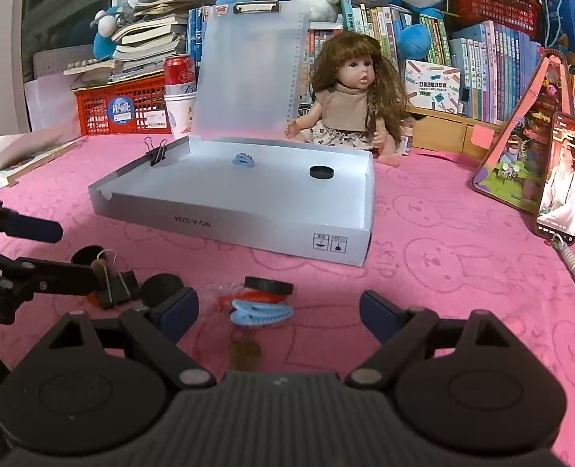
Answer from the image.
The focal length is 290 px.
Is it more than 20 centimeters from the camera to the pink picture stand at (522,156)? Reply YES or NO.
YES

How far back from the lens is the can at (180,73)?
49.7 centimeters

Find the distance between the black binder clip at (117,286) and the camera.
18.6 centimeters

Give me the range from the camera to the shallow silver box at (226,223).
24.4 centimeters

